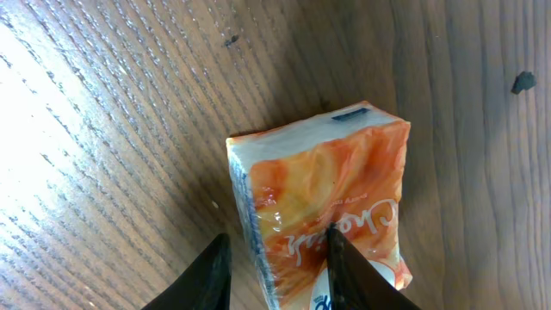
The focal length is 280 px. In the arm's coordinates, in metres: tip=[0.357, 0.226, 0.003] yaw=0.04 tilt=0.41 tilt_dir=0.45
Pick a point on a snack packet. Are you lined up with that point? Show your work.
Snack packet: at (316, 169)
Going straight down, the gripper lands at: (272, 256)
Error right in the image ≈ 0.008 m
Error up in the image ≈ 0.034 m
Image right, in the arm's axes = (cos(yaw), sin(yaw)) = (cos(0.04), sin(0.04)) = (0.999, 0.040)
Image up, in the arm's axes = (-sin(yaw), cos(yaw)) = (-0.040, 0.999)
Move = error right × image right + error up × image up = 0.008 × (0.999, 0.040) + 0.034 × (-0.040, 0.999) = (0.007, 0.034) m
Target = tip + move = (0.357, 0.226) + (0.007, 0.034) = (0.364, 0.260) m
Distance to move = √(0.007² + 0.034²) = 0.035 m
Lined up (within 0.02 m)? 0.035 ≥ 0.02, so no
